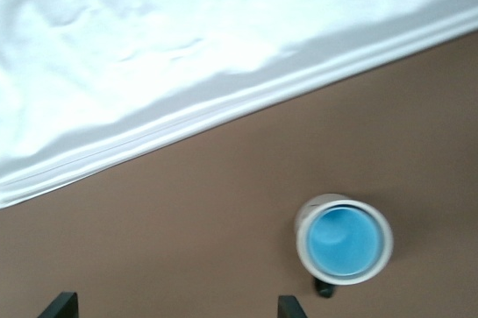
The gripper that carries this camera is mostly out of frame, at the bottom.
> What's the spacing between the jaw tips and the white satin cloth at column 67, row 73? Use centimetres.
Roughly 43.9 centimetres.
